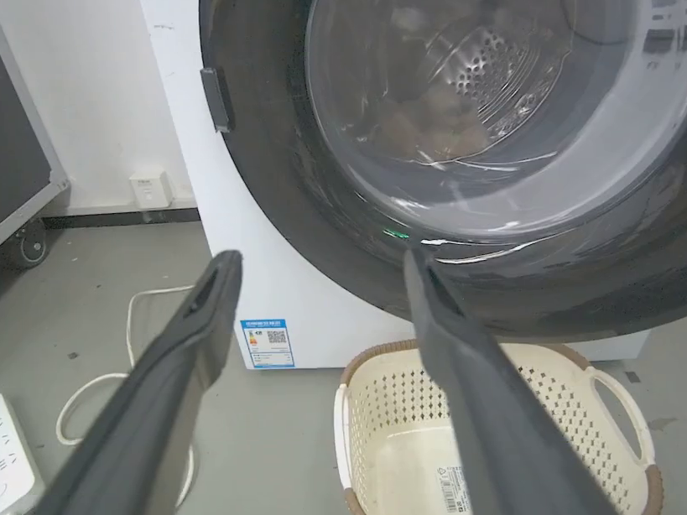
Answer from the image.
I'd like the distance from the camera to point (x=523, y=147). I'd estimate 47.6 centimeters.
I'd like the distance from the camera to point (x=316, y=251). I'd estimate 47.8 centimeters.
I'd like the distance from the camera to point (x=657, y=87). I'd estimate 40.6 centimeters.
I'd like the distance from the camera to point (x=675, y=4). I'd estimate 36.9 centimeters.
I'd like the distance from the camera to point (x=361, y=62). I'd estimate 42.6 centimeters.
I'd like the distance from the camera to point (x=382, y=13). I'd estimate 39.9 centimeters.
